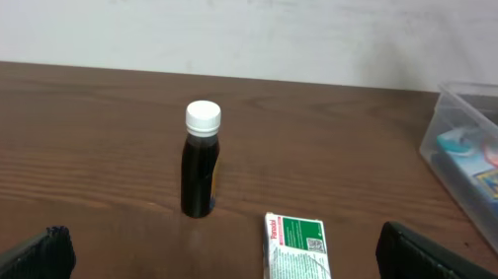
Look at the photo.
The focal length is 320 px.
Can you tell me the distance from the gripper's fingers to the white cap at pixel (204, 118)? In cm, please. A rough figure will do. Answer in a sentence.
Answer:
Distance from the claw tips to the white cap at pixel (204, 118) is estimated at 18 centimeters.
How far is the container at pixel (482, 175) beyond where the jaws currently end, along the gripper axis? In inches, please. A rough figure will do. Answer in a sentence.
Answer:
In the pointing direction, the distance still to close between the jaws and the container at pixel (482, 175) is 8 inches.
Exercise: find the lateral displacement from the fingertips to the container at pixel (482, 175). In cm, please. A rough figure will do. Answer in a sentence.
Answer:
Seen from the wrist camera, the container at pixel (482, 175) is offset from the fingertips by 28 centimeters to the right.
